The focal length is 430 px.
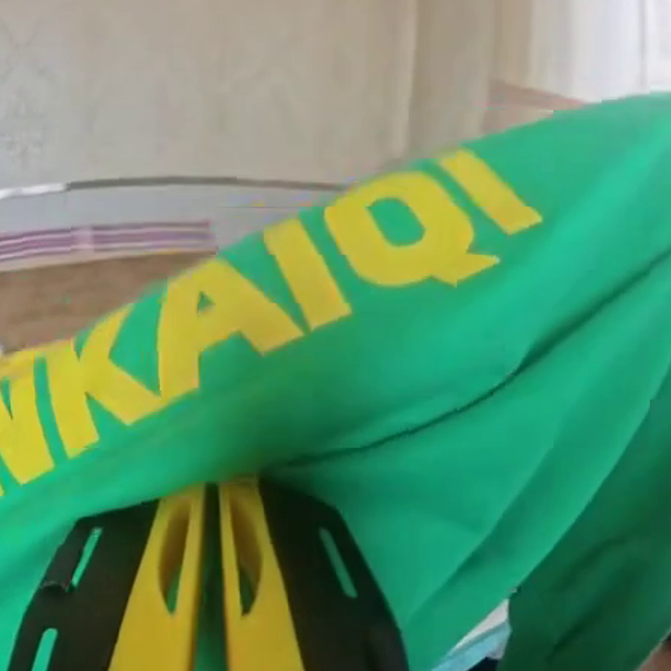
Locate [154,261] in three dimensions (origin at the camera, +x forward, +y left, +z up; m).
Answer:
(1.657, 0.716, 0.332)

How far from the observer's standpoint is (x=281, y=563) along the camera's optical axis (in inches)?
3.03

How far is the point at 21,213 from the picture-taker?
1.49 metres

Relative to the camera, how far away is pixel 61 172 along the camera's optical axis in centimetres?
154.5

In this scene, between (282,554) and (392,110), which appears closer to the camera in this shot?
(282,554)

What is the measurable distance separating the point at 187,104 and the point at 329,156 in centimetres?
75.3

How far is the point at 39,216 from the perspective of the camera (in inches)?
60.56

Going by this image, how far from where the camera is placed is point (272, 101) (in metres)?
1.96

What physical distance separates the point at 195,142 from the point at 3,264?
3.292 ft

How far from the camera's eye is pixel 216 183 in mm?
1934

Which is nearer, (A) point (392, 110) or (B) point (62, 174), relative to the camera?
(B) point (62, 174)

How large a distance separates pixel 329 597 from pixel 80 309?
3.926 feet

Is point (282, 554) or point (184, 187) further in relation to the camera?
point (184, 187)

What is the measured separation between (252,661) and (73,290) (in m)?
1.44

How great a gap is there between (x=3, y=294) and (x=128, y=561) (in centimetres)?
151.0

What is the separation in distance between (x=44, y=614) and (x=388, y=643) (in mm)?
66

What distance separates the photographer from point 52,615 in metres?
0.05

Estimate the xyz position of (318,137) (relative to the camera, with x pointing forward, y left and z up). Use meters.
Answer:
(2.147, 0.040, 1.014)

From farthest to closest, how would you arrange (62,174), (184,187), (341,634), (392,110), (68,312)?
(392,110)
(184,187)
(62,174)
(68,312)
(341,634)

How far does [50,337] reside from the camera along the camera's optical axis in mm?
836

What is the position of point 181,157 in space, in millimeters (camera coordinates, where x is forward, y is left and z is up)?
(1821, 639, 841)

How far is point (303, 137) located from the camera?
6.912 feet

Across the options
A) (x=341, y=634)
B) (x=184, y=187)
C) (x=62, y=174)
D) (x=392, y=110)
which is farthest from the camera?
(x=392, y=110)
